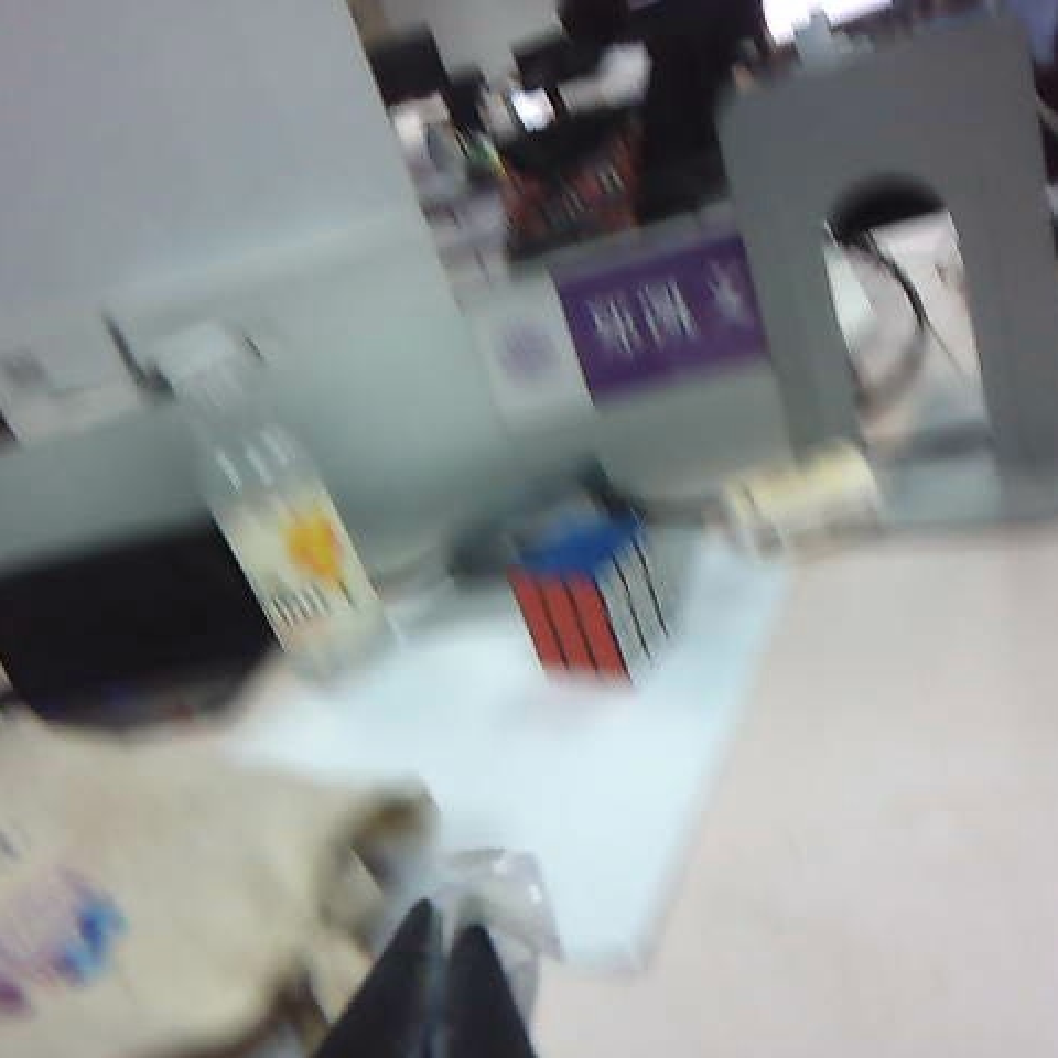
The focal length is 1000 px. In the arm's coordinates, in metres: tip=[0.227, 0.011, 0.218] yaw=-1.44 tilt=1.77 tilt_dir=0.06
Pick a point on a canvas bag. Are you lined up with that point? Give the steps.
Canvas bag: pixel (20, 929)
Going straight down, the gripper lands: below the image
Error right in the image ≈ -0.296 m
Error up in the image ≈ 0.286 m
Image right, in the arm's axes = (cos(yaw), sin(yaw)) = (cos(-1.44), sin(-1.44)) = (0.130, -0.991)
Image up, in the arm's axes = (-sin(yaw), cos(yaw)) = (0.991, 0.130)
Move = error right × image right + error up × image up = -0.296 × (0.130, -0.991) + 0.286 × (0.991, 0.130) = (0.245, 0.331) m
Target = tip + move = (0.227, 0.011) + (0.245, 0.331) = (0.472, 0.342) m
Length of the move = √(0.245² + 0.331²) = 0.412 m
Lined up (within 0.02 m)? 0.412 ≥ 0.02, so no
